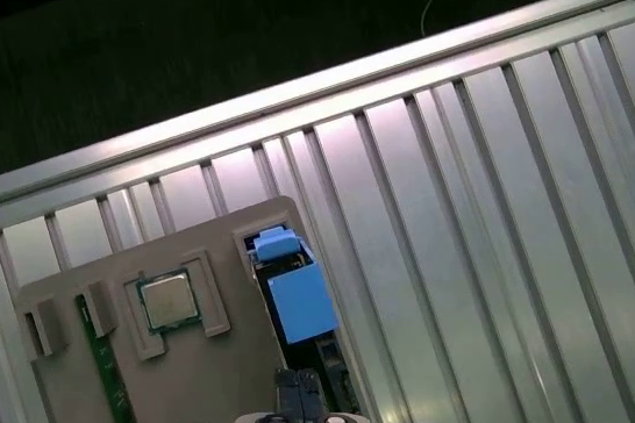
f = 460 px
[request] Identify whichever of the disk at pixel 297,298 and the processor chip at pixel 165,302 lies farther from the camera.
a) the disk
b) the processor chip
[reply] b
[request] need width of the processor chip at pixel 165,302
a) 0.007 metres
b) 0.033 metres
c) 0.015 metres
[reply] b
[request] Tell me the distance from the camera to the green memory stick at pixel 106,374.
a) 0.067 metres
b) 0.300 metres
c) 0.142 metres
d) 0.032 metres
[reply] b
